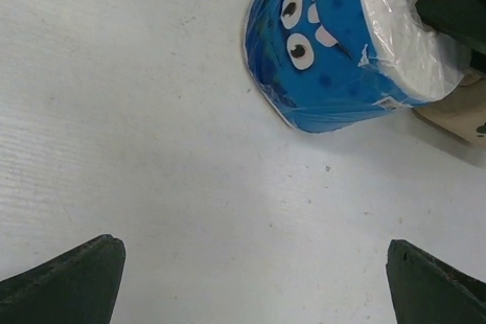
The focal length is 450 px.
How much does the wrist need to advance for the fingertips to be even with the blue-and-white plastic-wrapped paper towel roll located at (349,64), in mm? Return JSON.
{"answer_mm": 131}
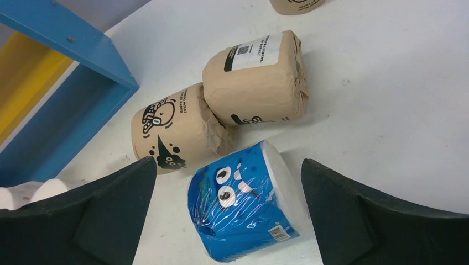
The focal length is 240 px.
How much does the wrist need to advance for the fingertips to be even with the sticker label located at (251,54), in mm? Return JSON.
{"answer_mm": 170}
